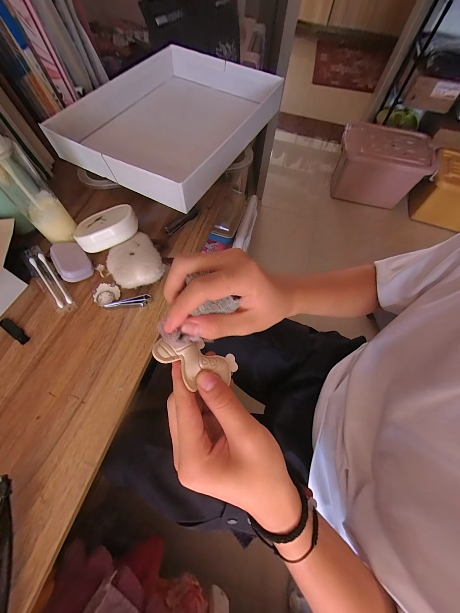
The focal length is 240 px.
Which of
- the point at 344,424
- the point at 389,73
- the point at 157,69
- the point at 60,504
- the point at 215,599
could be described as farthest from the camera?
the point at 389,73

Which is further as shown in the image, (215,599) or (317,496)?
(215,599)

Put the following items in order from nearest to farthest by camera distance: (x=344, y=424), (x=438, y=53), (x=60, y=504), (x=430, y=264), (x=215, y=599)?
(x=60, y=504) < (x=430, y=264) < (x=344, y=424) < (x=215, y=599) < (x=438, y=53)

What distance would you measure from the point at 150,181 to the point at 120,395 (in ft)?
0.832

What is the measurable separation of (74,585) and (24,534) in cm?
37.2

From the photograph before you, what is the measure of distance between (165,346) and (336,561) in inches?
9.17

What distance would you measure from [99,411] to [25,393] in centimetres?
8.7

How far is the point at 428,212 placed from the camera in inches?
53.72

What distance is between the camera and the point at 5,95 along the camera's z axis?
324 mm

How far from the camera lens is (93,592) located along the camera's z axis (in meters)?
0.416

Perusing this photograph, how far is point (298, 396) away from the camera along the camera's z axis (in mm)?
424

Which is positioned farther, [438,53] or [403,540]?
[438,53]

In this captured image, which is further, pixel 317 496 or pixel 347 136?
pixel 347 136

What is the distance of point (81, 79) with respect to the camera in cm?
38.4

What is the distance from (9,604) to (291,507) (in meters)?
0.241

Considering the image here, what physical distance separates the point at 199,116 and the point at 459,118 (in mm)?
1622

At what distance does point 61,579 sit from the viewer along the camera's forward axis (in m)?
0.426

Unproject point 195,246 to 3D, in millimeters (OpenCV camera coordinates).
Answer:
(-51, -90, 353)

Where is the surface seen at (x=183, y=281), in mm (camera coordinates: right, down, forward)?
(-37, -20, 190)

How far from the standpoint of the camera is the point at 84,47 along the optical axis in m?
0.371

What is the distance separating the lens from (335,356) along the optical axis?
454mm

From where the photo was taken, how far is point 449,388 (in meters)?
0.215

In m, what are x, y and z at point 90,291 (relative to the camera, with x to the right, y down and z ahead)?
(-0.184, -0.020, 0.313)
